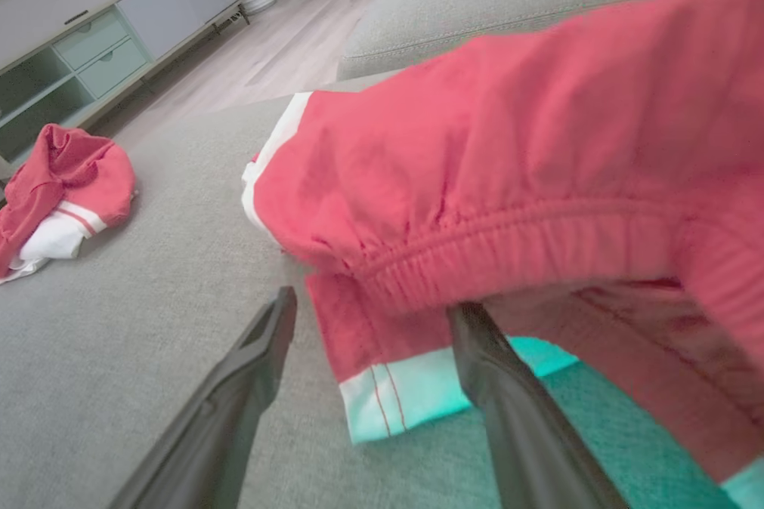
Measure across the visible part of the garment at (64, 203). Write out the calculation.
True size ≈ 15.7 cm
Endpoints: (21, 271), (106, 138)
Apparent size = √((106 − 21)² + (271 − 138)²) = 158 px
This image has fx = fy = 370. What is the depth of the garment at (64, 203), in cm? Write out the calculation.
Distance from the camera = focal length × true size ÷ apparent size = 370 × 15.7 ÷ 158 = 36.8 cm
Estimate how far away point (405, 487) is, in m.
0.117
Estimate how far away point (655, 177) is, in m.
0.075
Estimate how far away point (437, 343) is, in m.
0.125
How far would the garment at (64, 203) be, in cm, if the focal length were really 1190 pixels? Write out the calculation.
Distance from the camera = focal length × true size ÷ apparent size = 1190 × 15.7 ÷ 158 = 118.2 cm
